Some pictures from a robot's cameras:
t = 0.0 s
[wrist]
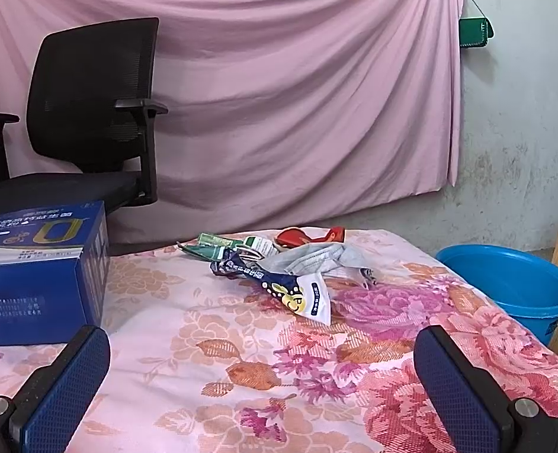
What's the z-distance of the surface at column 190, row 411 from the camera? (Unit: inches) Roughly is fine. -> About 7 inches
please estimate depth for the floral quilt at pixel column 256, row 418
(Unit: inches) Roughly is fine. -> About 7 inches
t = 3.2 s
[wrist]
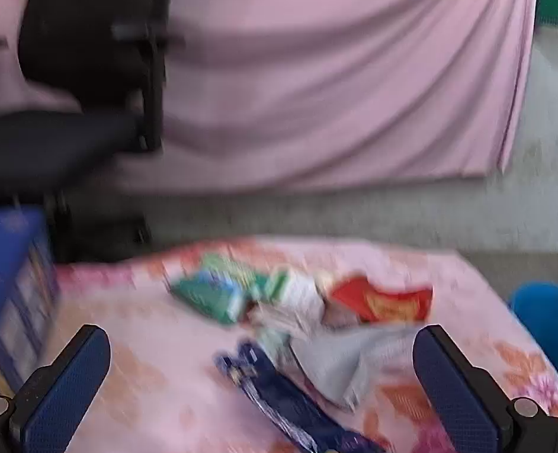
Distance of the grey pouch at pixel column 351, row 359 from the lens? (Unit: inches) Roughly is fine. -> About 9 inches
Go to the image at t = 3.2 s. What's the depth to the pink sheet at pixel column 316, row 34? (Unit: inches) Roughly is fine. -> About 36 inches
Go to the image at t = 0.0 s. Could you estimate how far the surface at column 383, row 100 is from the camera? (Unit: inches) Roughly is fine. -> About 50 inches
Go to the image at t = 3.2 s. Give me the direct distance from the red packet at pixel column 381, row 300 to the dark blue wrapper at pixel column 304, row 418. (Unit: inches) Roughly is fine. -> About 5 inches
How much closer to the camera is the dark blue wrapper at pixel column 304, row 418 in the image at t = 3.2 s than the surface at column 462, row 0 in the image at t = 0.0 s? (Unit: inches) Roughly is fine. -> 41 inches
